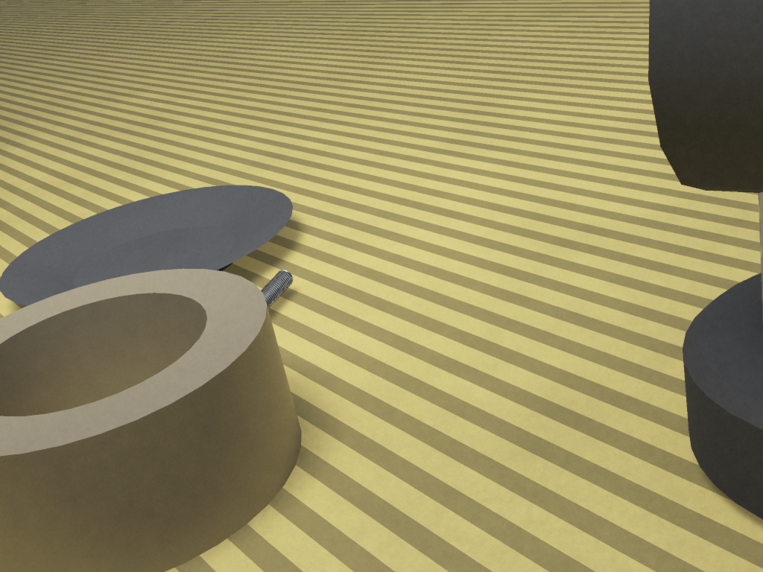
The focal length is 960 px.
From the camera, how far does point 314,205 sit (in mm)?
535

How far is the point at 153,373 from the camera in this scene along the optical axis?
34.7 centimetres

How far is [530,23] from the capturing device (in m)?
0.89

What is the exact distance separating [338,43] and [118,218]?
502 mm

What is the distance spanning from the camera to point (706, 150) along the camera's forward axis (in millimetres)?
217

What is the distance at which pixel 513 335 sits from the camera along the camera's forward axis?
35.5 cm

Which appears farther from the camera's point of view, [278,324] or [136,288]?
[278,324]

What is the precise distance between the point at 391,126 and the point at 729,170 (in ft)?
1.46

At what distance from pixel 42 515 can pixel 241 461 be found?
2.18 inches

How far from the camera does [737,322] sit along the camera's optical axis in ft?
0.86

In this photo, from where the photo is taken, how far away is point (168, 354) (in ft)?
1.12

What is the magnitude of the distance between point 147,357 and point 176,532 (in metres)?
0.09

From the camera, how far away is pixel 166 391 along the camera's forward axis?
0.26 metres

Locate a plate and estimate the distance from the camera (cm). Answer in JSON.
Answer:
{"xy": [150, 239], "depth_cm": 52.3}

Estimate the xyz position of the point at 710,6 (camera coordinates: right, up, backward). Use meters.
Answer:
(0.069, 0.059, -0.202)

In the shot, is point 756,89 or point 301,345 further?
point 301,345

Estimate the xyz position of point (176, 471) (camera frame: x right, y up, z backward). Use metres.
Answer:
(-0.056, -0.051, -0.263)

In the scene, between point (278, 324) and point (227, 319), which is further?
point (278, 324)
